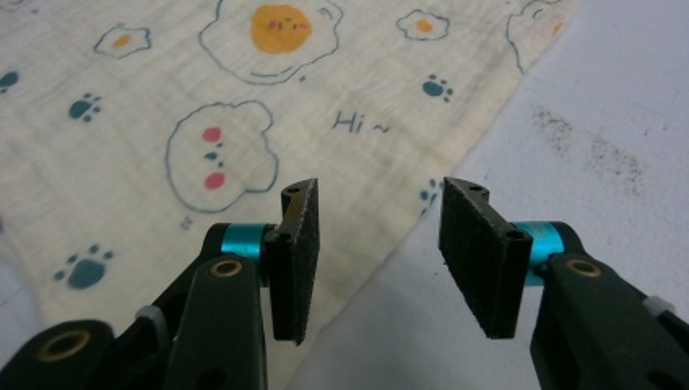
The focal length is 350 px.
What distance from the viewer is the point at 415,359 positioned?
4.25 inches

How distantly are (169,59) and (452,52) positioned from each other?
0.145m

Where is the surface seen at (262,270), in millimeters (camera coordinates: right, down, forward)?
(-17, 16, 75)

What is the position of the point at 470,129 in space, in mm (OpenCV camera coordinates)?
(56, -29, 156)

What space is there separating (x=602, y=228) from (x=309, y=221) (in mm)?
114

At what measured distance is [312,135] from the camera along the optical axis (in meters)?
0.153

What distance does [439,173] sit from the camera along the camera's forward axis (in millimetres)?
144

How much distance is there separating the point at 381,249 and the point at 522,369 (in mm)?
57

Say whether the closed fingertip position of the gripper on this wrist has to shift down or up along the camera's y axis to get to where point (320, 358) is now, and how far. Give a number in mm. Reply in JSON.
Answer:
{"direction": "down", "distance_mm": 44}

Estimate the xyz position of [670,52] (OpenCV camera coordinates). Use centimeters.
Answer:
(17.1, -7.4, 18.4)

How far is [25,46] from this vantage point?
18.2 cm

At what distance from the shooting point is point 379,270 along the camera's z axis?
0.122 metres

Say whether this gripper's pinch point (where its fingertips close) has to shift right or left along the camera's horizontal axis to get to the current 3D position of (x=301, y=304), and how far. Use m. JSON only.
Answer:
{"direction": "left", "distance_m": 0.018}

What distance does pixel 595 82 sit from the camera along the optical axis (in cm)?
17.2

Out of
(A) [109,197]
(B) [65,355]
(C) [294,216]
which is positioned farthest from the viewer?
(A) [109,197]

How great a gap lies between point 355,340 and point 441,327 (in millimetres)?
28

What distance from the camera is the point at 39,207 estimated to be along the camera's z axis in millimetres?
134

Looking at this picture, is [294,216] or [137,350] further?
[294,216]

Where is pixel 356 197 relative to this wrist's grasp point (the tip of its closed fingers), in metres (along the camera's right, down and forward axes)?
(-0.004, -0.005, 0.025)

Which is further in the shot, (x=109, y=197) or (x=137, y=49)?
(x=137, y=49)

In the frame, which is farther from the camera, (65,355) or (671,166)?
(671,166)

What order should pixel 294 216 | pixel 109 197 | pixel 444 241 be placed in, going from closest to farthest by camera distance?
pixel 294 216 → pixel 444 241 → pixel 109 197

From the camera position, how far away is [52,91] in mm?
165

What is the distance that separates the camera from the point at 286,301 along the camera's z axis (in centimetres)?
7.2

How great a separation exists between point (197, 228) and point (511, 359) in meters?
0.114

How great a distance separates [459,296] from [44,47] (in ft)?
0.760

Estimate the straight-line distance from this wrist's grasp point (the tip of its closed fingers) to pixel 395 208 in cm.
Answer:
2.5
